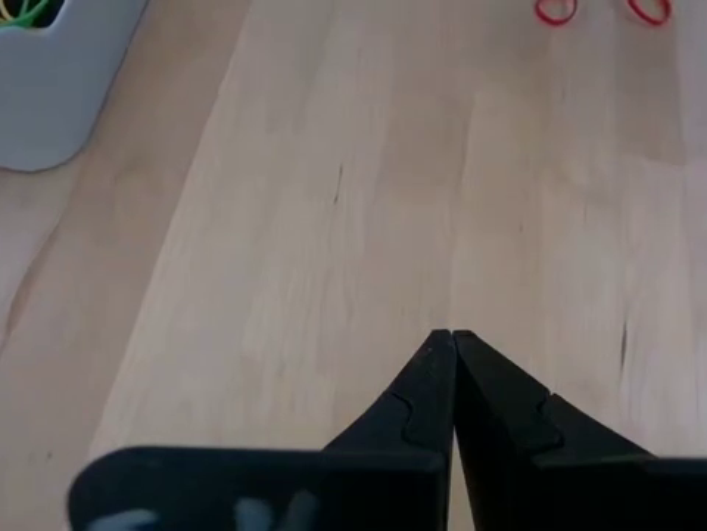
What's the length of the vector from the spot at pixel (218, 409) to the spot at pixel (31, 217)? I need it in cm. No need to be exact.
12 centimetres.

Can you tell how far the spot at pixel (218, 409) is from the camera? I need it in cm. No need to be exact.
21 centimetres.

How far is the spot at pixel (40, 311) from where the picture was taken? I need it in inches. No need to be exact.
9 inches.

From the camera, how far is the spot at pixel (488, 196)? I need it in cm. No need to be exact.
26 centimetres.

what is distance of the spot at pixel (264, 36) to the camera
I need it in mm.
280 millimetres.

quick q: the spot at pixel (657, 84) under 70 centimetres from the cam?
Yes.

